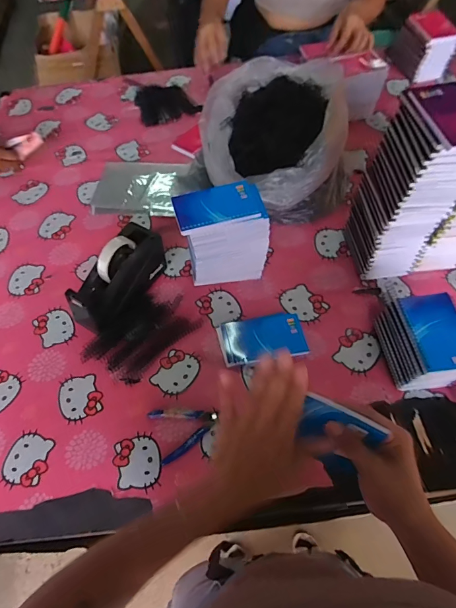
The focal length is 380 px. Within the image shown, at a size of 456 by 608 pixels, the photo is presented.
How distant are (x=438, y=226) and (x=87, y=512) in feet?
2.36

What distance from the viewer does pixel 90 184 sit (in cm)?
93.4

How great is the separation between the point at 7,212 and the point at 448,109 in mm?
874

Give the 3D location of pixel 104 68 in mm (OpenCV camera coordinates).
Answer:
(-702, -1304, 2224)

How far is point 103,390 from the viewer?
62.3cm

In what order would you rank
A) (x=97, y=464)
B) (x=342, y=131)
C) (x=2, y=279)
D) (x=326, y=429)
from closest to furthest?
(x=326, y=429) < (x=97, y=464) < (x=2, y=279) < (x=342, y=131)

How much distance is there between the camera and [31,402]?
24.16 inches

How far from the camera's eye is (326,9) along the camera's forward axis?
121.3cm

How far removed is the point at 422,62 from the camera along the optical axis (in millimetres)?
1131

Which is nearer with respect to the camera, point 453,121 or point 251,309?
point 453,121

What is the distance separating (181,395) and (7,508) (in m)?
0.31

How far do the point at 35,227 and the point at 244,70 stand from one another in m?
0.58

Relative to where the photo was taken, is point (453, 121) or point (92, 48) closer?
point (453, 121)

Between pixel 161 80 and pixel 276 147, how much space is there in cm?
56.2

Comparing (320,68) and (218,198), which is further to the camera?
(320,68)

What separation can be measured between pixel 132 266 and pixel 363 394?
46.0cm

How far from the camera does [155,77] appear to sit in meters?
1.20

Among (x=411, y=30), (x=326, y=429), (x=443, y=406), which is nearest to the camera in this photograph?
(x=326, y=429)

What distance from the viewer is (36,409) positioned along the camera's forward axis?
607 millimetres

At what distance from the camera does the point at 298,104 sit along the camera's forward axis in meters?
0.84

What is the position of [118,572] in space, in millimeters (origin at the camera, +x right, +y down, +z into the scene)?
(-108, 265, 335)

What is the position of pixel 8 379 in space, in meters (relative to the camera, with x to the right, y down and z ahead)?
(-0.397, 0.137, 0.637)

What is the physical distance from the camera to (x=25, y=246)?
82.1 cm
